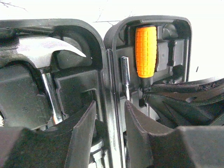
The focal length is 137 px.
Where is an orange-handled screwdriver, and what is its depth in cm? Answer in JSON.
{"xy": [145, 50], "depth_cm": 16.8}
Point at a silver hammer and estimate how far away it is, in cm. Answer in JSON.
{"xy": [45, 50], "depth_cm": 10.5}
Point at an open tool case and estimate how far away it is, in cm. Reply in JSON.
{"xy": [175, 38], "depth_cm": 20.2}
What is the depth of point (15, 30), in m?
0.088
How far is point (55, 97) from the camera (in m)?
0.120
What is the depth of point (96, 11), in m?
0.145
